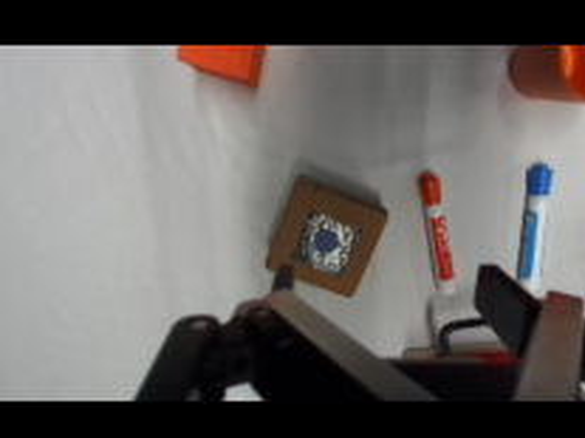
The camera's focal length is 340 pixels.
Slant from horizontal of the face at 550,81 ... 83°
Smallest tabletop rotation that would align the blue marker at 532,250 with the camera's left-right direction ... 88°
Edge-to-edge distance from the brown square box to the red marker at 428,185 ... 4.2 centimeters
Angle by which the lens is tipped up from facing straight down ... 13°
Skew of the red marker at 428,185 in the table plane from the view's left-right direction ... 75°
